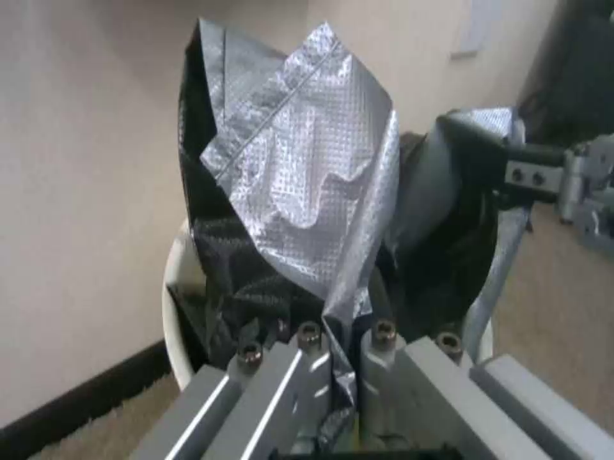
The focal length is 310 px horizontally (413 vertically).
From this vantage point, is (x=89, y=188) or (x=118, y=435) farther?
(x=118, y=435)

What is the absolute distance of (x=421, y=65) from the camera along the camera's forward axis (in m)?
0.492

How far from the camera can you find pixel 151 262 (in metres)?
0.381

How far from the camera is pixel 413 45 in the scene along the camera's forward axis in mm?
459

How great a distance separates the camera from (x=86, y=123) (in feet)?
0.886

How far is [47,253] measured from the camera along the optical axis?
302 mm

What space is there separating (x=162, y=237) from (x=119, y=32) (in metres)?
0.177

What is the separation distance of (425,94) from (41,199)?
0.538 metres

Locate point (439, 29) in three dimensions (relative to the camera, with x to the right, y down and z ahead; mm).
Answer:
(202, -233, 473)

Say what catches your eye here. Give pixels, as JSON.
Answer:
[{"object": "trash bag", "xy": [300, 192]}]

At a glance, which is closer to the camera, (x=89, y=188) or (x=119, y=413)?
(x=89, y=188)

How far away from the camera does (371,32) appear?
1.318ft

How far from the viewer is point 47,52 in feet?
0.763

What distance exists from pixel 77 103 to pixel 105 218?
9.5cm

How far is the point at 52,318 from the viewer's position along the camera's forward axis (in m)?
0.339

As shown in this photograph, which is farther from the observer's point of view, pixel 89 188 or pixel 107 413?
pixel 107 413

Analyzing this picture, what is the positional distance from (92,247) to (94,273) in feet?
0.091

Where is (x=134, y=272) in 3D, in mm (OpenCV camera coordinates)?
(-208, 36, 374)
